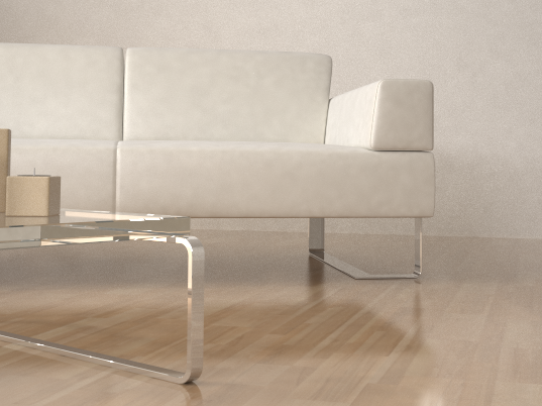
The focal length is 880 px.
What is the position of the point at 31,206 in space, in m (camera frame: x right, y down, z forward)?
(-0.36, 0.00, 1.35)

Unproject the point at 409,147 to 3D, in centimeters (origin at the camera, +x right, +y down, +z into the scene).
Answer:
(39, -16, 247)

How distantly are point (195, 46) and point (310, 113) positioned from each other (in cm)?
168

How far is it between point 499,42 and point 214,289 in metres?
2.34

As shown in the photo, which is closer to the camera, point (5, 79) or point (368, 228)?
point (5, 79)

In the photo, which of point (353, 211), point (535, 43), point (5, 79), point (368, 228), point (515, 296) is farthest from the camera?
point (368, 228)

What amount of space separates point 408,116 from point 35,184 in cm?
135

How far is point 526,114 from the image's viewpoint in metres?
4.09

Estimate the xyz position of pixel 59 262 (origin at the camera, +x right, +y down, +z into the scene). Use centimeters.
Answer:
(-71, 19, 303)

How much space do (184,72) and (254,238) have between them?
119cm

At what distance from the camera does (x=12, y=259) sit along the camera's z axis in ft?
10.2

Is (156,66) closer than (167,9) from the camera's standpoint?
Yes

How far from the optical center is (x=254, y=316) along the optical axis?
197 cm

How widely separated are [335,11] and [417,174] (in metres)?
2.06

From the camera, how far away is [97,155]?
7.72ft

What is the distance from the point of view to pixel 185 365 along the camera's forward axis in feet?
4.91

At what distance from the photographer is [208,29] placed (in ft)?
14.9

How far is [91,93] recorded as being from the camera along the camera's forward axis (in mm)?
2952

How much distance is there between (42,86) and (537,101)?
231 cm

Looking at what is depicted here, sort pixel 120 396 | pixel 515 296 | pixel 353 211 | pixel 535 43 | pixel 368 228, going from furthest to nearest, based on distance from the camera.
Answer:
pixel 368 228
pixel 535 43
pixel 353 211
pixel 515 296
pixel 120 396

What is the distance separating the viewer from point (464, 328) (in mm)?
1828

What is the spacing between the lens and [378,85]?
2.46 meters

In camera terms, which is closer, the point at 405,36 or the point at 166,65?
the point at 166,65
